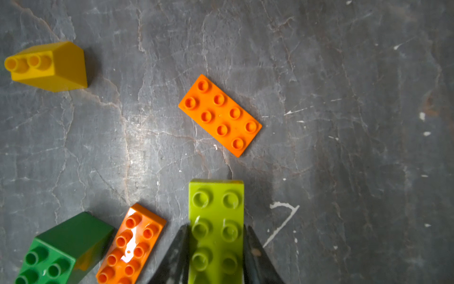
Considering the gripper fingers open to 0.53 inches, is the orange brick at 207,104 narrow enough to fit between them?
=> nope
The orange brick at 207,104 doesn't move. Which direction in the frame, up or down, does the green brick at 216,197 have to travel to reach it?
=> up
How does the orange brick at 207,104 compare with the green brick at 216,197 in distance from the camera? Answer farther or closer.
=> farther
